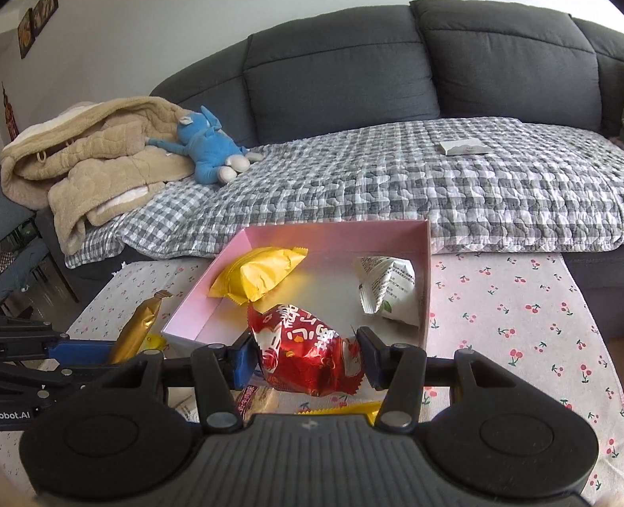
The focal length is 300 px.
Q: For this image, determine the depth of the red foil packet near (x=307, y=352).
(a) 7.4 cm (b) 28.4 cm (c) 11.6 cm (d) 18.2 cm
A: (c) 11.6 cm
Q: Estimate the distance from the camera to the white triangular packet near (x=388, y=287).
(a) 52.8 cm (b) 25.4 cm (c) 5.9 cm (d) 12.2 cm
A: (b) 25.4 cm
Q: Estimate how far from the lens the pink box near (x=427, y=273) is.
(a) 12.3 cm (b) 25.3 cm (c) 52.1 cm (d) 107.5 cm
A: (b) 25.3 cm
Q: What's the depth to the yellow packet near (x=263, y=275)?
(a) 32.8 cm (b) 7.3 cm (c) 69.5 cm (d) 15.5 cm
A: (a) 32.8 cm
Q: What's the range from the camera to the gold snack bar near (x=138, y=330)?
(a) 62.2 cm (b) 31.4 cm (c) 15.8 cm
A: (c) 15.8 cm
